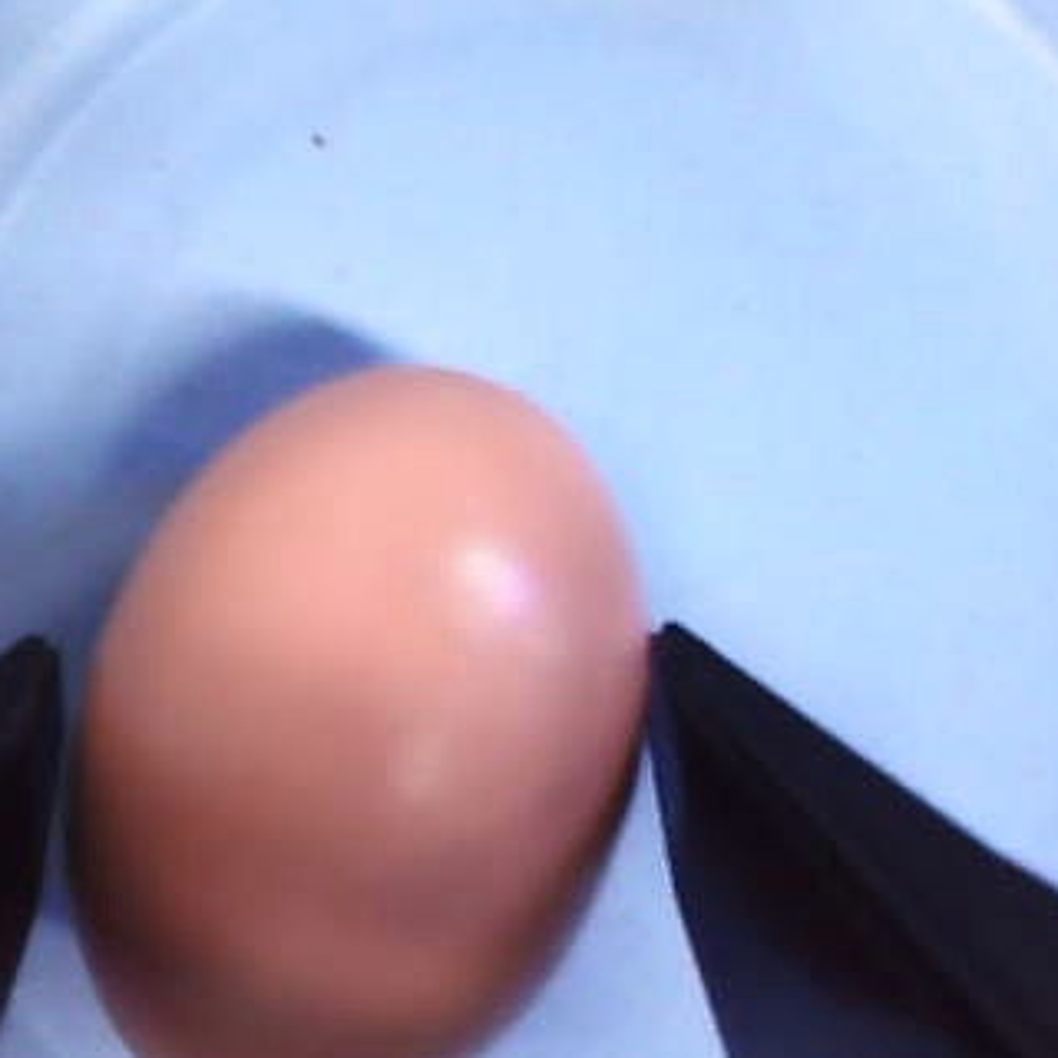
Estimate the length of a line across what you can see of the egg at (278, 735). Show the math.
Real size ≈ 4.3 cm
Endpoints: (77, 735), (639, 735)
Size in the image = 639 - 77 = 562 px
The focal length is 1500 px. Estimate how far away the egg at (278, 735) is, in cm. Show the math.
Distance = focal length · real size / size in the image = 1500 · 4.3 / 562 = 11.5 cm
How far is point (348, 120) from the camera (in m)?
0.16
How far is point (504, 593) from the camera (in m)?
0.11
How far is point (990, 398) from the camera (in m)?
0.16
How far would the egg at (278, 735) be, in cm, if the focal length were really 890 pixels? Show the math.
Distance = focal length · real size / size in the image = 890 · 4.3 / 562 = 6.8 cm
